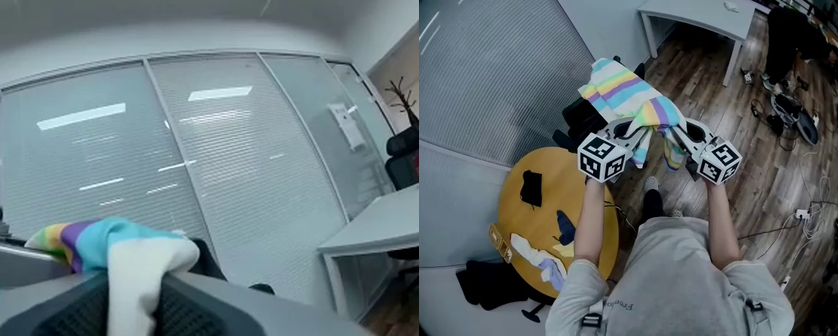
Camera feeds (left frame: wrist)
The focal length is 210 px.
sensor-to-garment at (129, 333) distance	0.08 m
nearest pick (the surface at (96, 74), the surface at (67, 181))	The surface at (67, 181)
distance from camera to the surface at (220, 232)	1.11 m
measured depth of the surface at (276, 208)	1.30 m
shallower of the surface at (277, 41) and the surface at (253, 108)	The surface at (253, 108)
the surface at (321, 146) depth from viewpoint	1.66 m
